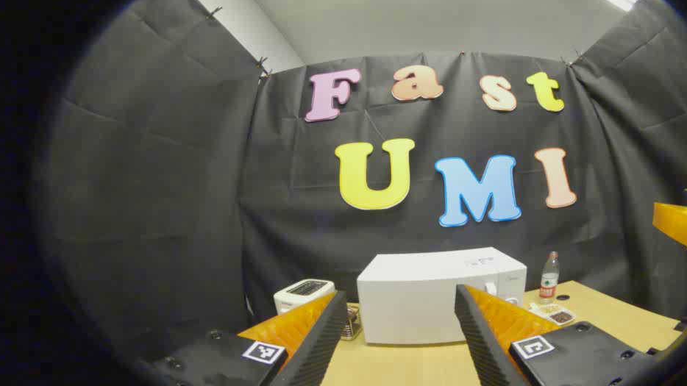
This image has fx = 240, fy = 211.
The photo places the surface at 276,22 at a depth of 198 cm.
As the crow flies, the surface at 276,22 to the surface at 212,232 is 264 cm.
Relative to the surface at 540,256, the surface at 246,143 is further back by 48 cm.
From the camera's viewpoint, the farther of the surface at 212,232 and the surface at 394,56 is the surface at 394,56.
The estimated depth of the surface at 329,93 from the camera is 118 cm.
